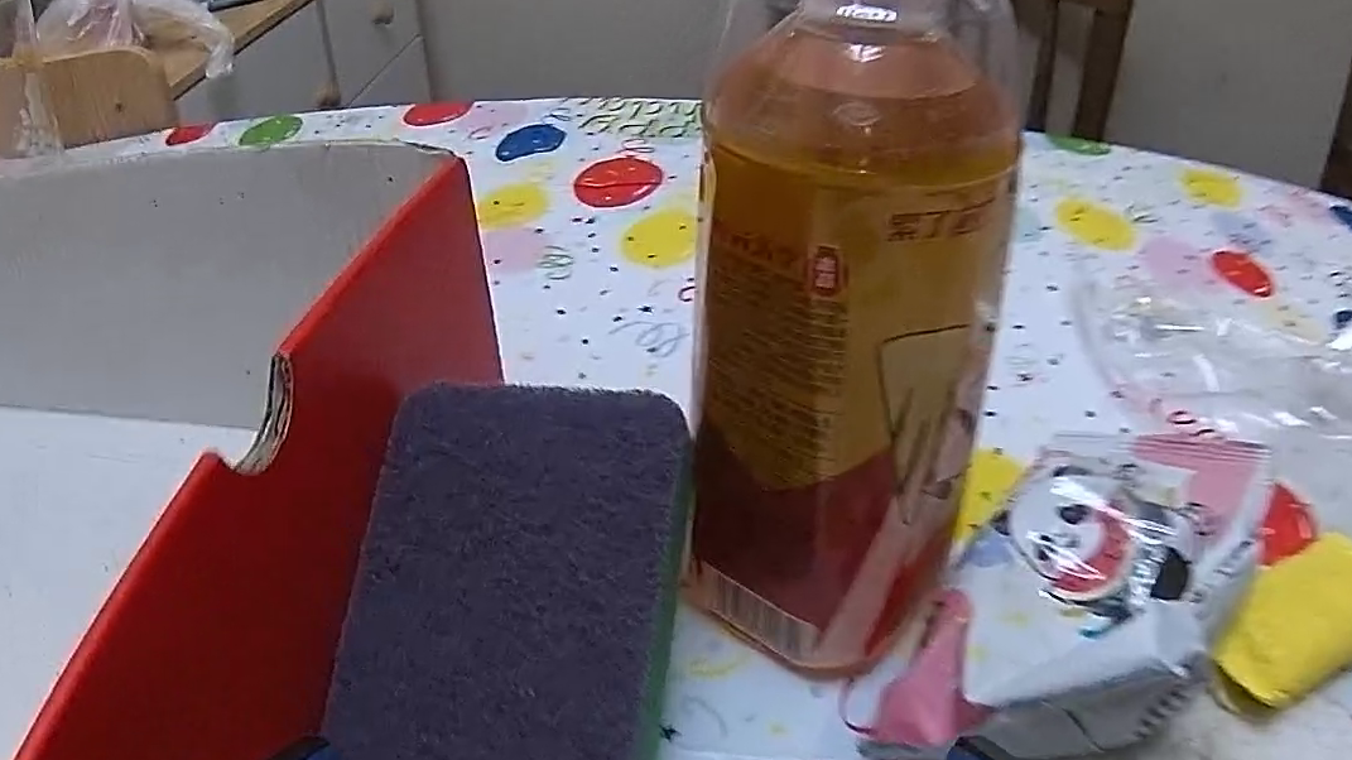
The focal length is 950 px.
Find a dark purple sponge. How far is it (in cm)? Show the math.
Position in the image: (503, 650)
Edge pixels: (349, 604), (666, 653)
Span in pixels = sqrt((666 - 349)**2 + (653 - 604)**2) = 321 px
Physical span ~ 6.8 cm
Distance = focal length * physical span / span in pixels = 950 * 6.8 / 321 = 20.1 cm
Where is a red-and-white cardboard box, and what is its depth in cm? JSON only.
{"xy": [11, 525], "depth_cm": 29.1}
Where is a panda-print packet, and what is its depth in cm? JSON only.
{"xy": [1106, 582], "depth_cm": 21.0}
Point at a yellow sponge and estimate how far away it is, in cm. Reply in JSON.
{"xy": [1317, 611], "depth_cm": 21.6}
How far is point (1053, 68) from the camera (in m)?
0.97
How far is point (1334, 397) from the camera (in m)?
0.30
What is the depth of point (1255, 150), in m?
1.03
